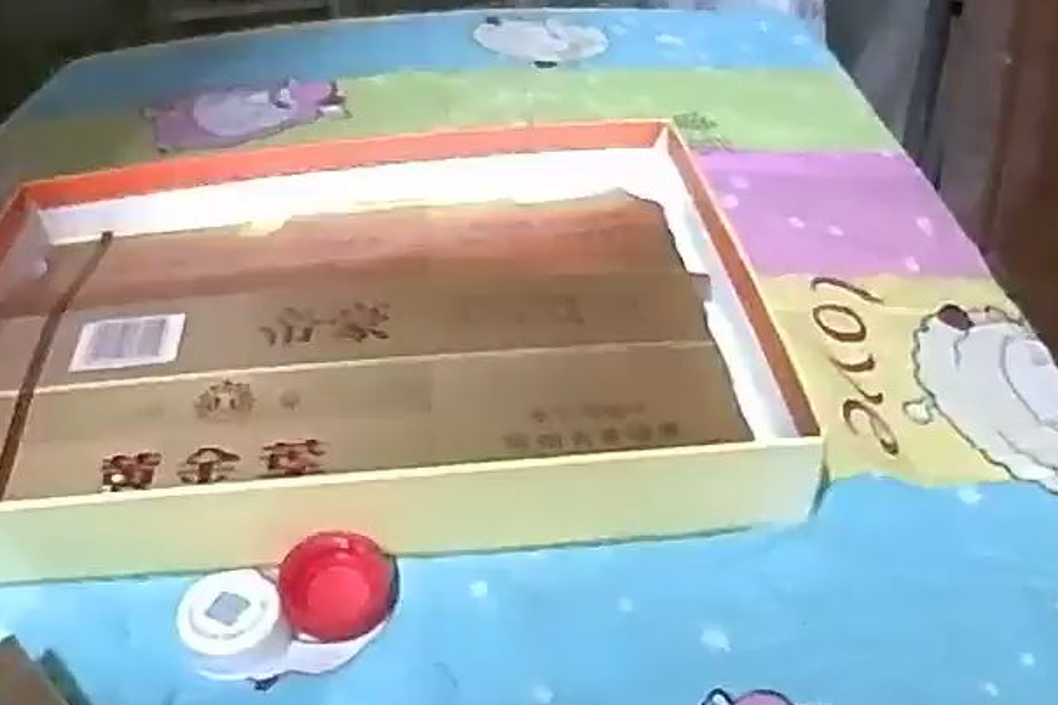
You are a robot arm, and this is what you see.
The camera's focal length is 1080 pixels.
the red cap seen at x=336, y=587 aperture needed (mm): 33
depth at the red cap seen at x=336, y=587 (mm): 298
